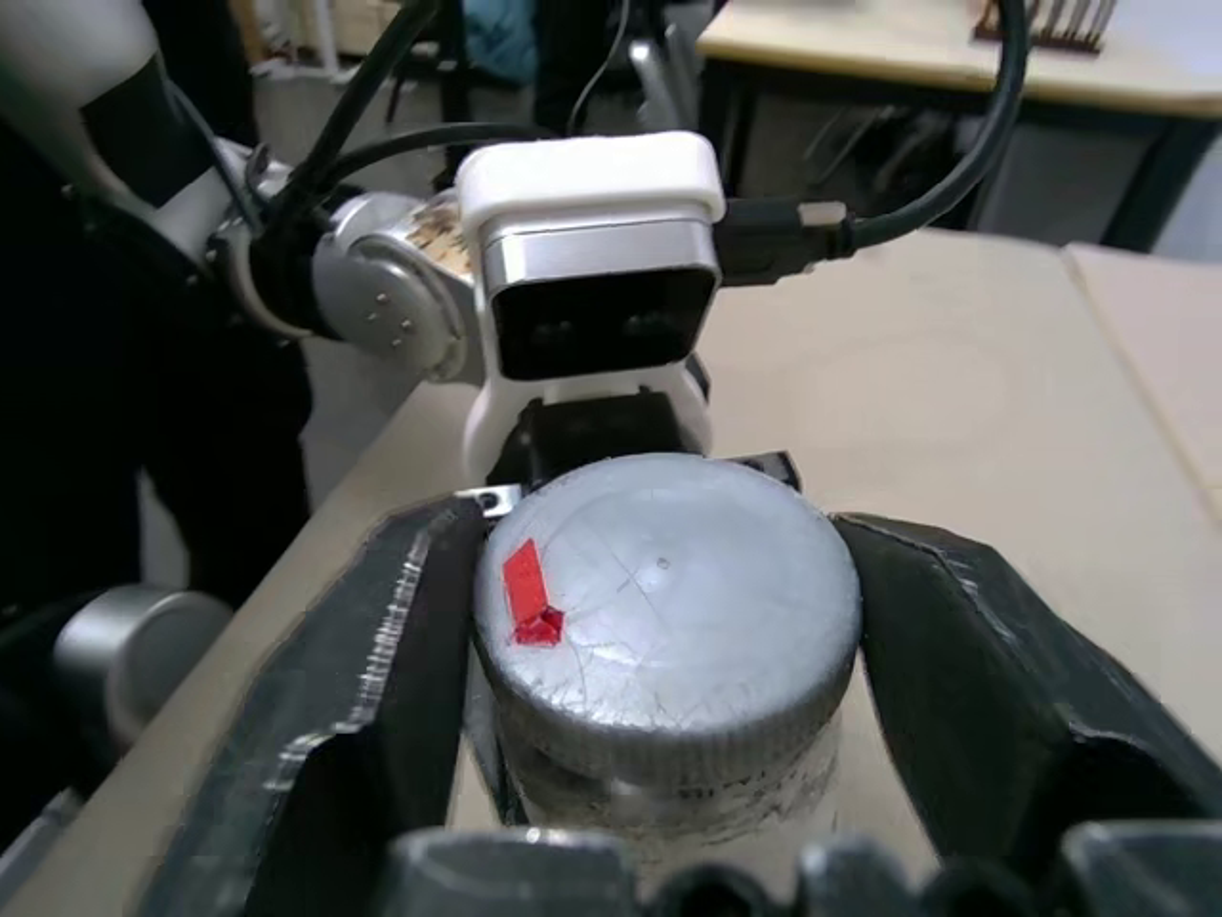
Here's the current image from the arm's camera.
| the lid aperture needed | 45 millimeters |
